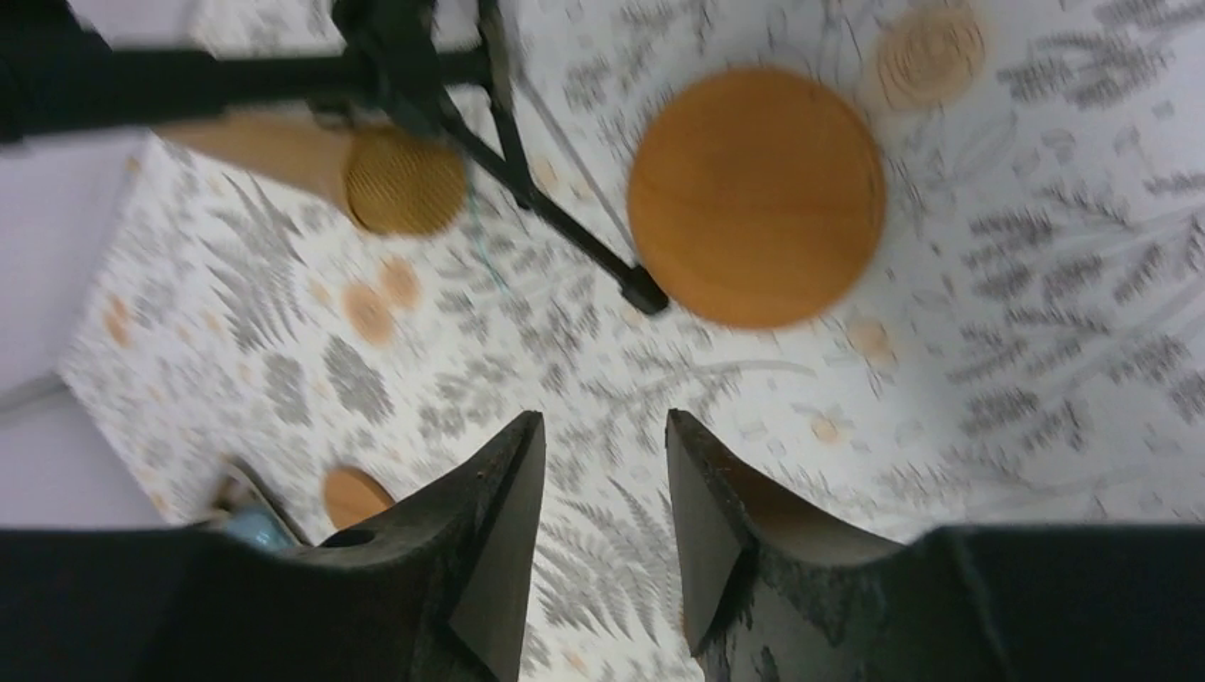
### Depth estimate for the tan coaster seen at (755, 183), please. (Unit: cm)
20.5 centimeters

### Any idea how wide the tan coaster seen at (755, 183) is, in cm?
8.7 centimeters

